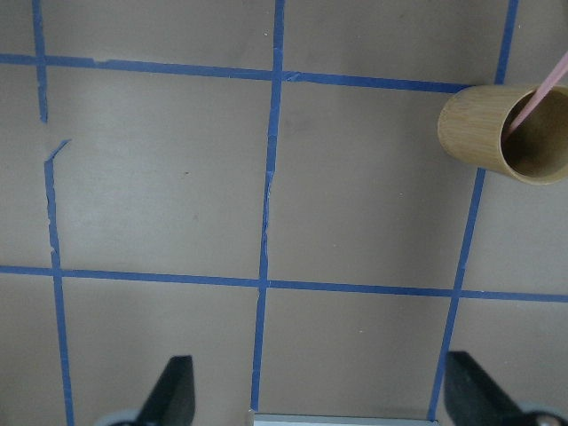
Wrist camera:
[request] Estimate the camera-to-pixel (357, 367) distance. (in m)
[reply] It's about 0.535 m away.
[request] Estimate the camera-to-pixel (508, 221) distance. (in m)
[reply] It's about 0.484 m away.
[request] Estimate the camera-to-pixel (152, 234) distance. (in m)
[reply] It's about 0.481 m away.
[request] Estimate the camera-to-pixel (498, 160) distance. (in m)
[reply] It's about 0.344 m away.
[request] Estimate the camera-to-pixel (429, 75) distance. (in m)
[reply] It's about 0.438 m away.
